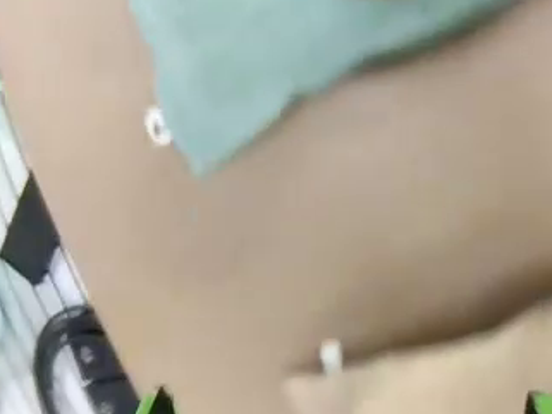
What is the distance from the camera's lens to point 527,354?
0.335 metres

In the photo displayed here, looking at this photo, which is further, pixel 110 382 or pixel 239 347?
pixel 110 382

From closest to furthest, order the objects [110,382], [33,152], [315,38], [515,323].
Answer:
[515,323]
[315,38]
[33,152]
[110,382]

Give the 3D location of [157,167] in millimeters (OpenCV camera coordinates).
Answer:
(-81, -27, 420)

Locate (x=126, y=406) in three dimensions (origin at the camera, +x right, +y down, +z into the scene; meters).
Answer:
(-0.159, 0.204, 0.613)

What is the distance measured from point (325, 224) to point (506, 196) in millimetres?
112

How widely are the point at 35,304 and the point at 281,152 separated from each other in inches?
15.76

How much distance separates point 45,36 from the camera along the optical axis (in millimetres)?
441

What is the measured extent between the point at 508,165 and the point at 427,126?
5.3cm

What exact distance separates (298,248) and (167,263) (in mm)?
96

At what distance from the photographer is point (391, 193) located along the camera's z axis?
14.60 inches

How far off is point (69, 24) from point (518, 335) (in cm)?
37.2

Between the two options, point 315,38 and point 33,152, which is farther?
point 33,152

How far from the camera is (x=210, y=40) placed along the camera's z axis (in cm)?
37.9

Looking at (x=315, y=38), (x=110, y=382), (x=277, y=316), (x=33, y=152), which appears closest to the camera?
(x=315, y=38)

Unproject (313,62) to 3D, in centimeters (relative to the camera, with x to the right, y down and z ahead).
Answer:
(2.1, -8.5, 35.8)

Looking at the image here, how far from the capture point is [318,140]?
382 millimetres

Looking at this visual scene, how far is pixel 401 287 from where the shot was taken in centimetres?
37.6

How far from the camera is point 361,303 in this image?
0.386m

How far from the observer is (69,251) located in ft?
1.485

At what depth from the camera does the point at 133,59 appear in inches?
16.46

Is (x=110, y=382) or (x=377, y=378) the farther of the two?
(x=110, y=382)

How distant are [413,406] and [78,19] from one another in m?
0.352
